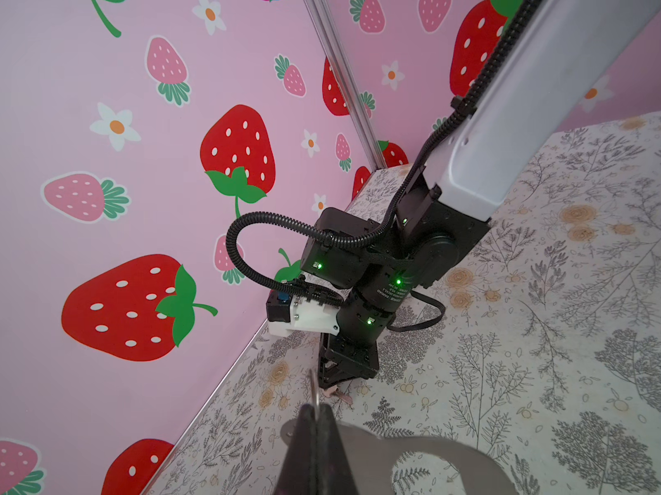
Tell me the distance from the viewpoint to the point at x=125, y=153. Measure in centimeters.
43.3
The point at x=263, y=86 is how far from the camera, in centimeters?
61.6
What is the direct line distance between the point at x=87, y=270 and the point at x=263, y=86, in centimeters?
47.5
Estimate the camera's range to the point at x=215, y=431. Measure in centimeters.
43.6
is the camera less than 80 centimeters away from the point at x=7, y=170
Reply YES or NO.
YES
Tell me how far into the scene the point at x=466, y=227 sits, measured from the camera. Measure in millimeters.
241
